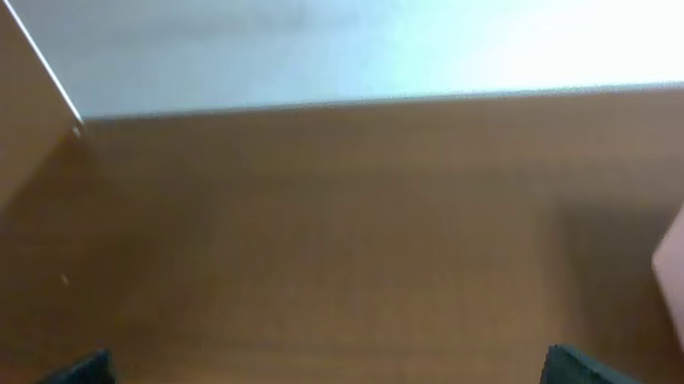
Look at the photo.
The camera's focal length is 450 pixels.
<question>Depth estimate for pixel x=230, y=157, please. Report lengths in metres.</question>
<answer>0.588 m</answer>
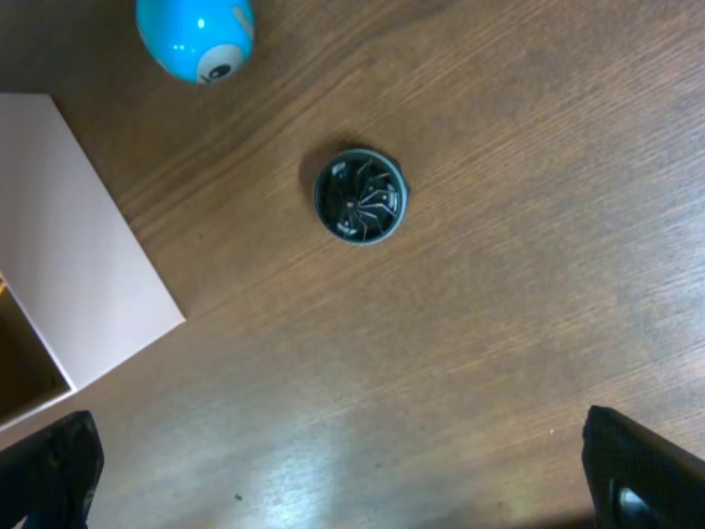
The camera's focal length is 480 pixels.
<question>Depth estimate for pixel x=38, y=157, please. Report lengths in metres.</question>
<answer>0.291 m</answer>
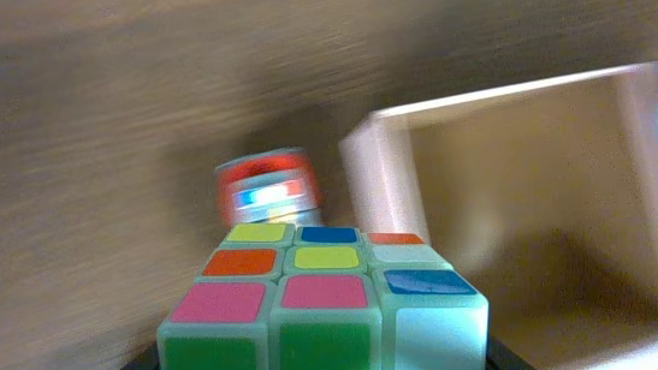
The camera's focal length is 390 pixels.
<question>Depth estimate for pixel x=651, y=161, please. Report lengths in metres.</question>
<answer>0.261 m</answer>
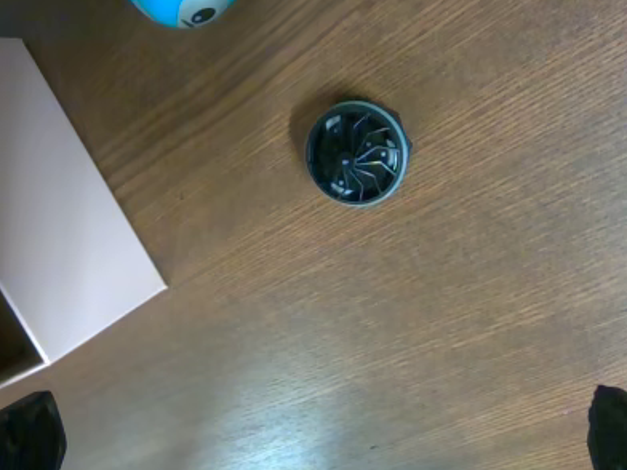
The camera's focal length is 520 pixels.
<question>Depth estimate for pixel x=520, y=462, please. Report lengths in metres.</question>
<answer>0.305 m</answer>
